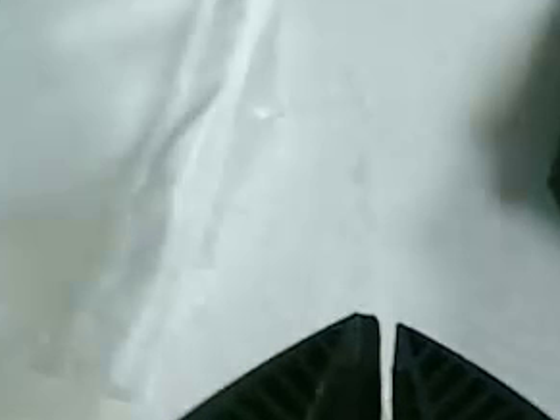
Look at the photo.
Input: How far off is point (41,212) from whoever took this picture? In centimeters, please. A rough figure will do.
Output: That's 26cm.
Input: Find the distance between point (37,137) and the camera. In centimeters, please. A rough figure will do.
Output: 27cm from the camera.
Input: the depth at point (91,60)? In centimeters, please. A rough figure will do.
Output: 28cm.
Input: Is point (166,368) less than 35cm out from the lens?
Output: Yes.
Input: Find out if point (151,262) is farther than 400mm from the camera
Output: No.
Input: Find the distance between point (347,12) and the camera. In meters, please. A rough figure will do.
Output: About 0.29m from the camera.
